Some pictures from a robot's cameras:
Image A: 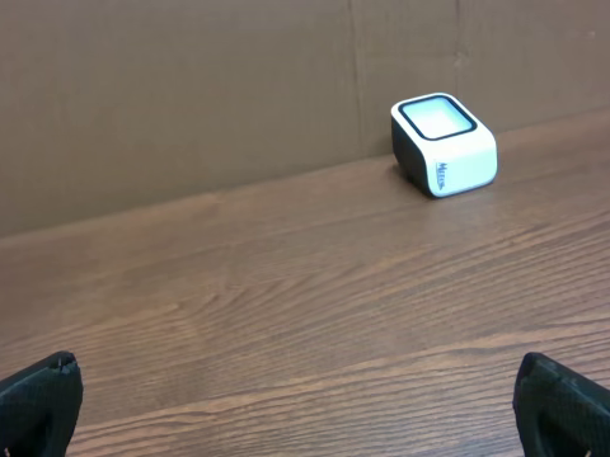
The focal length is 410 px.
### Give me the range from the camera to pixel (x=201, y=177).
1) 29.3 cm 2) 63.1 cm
2

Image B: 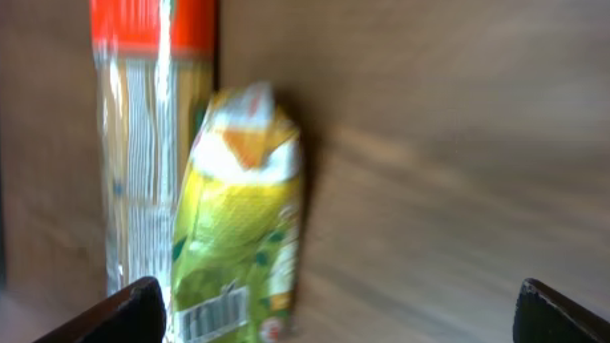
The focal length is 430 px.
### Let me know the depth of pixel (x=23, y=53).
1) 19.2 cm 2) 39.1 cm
2

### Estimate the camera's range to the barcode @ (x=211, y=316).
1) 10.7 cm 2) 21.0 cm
2

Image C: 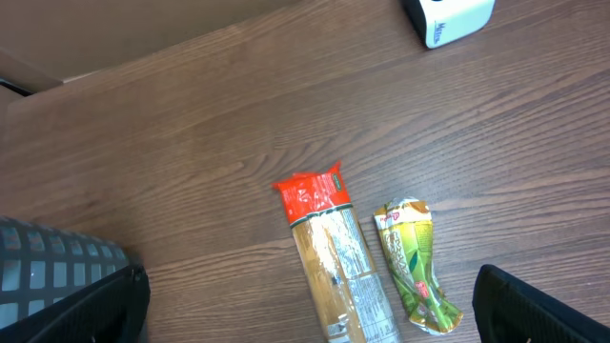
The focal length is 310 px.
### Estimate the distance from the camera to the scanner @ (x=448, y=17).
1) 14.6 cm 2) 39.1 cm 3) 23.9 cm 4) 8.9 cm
2

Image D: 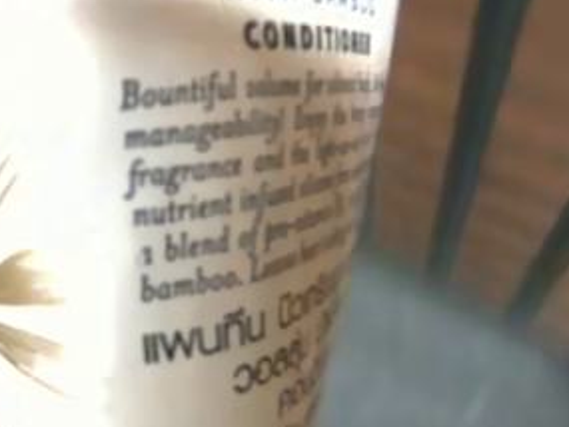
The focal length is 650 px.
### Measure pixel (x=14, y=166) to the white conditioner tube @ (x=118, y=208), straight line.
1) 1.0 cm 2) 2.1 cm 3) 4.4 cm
1

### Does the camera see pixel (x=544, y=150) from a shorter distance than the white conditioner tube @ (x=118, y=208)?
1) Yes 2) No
2

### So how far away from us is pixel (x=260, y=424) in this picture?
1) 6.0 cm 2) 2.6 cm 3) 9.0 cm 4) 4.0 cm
1

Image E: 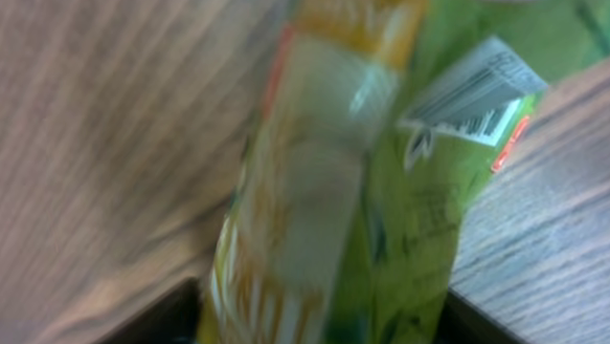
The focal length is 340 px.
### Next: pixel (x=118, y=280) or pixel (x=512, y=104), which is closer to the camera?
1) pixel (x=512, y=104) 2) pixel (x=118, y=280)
1

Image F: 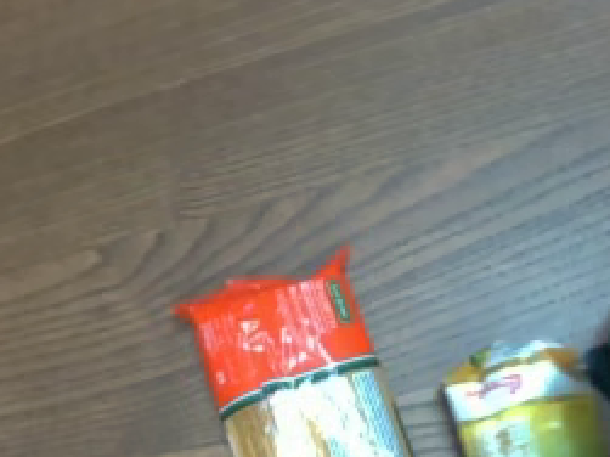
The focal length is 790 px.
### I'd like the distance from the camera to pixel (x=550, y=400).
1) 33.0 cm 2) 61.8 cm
1

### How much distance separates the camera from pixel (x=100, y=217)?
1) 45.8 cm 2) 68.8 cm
1

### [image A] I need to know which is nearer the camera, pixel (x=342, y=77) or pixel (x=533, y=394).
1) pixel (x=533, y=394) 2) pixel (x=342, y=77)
1

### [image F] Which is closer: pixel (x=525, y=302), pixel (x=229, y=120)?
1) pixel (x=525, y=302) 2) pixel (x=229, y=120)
1

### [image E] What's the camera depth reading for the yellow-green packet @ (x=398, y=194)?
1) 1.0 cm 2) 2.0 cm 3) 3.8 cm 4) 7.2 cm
4

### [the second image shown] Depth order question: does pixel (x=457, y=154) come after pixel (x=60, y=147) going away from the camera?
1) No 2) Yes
1

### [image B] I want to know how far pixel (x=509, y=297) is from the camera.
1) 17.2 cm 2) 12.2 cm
1

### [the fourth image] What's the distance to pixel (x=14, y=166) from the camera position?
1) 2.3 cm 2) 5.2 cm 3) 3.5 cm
2

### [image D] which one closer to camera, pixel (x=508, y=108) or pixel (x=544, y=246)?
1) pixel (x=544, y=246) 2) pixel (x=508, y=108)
2

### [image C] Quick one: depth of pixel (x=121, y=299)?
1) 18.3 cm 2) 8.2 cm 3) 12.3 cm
2

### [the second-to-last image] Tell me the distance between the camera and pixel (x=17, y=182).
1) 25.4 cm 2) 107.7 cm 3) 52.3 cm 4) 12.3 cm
4

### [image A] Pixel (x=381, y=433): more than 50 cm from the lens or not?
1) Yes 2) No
2

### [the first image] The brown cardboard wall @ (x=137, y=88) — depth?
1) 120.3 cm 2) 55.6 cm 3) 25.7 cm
2

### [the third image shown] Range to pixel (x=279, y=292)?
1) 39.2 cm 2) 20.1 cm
1

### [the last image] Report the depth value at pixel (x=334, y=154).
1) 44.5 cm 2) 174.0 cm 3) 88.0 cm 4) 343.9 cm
1

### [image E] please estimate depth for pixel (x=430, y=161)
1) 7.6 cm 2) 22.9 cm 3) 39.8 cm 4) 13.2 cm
1

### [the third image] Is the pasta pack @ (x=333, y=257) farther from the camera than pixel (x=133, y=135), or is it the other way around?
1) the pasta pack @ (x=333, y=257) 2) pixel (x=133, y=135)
2

